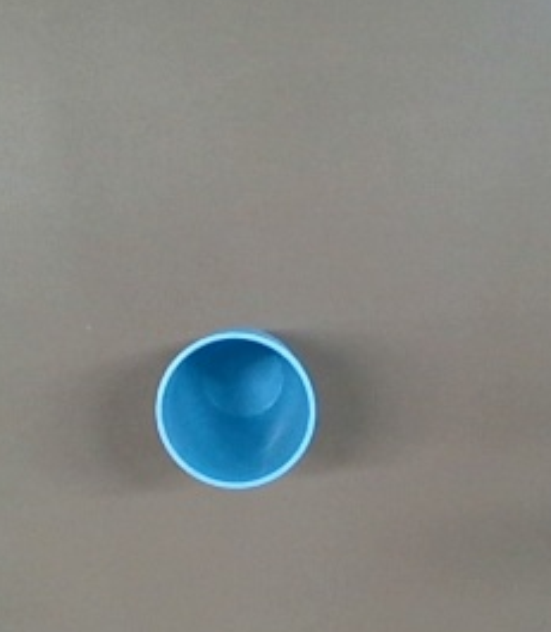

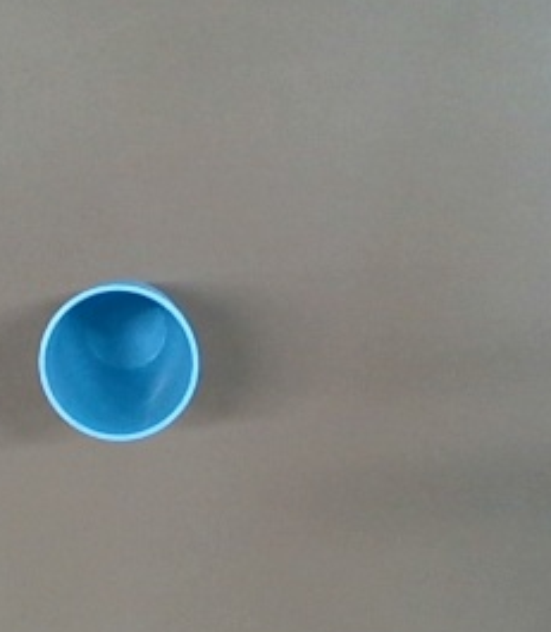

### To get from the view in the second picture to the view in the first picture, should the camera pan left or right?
left

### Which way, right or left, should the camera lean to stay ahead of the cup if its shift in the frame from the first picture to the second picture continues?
left

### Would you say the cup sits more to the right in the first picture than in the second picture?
yes

